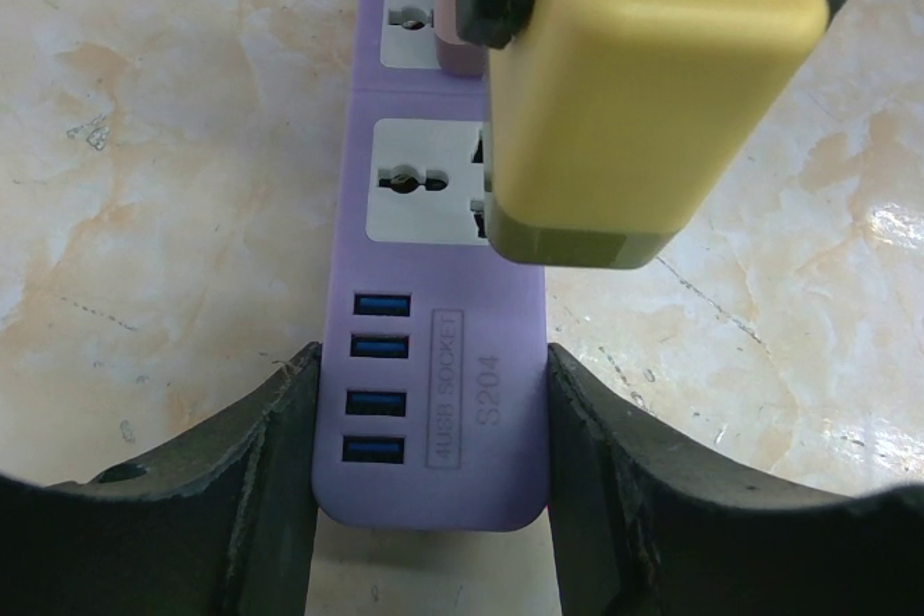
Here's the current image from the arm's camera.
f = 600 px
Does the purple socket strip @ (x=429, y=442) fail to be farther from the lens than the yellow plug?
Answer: no
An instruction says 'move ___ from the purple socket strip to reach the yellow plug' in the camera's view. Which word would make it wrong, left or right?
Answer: left
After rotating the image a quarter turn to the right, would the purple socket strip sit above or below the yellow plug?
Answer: above
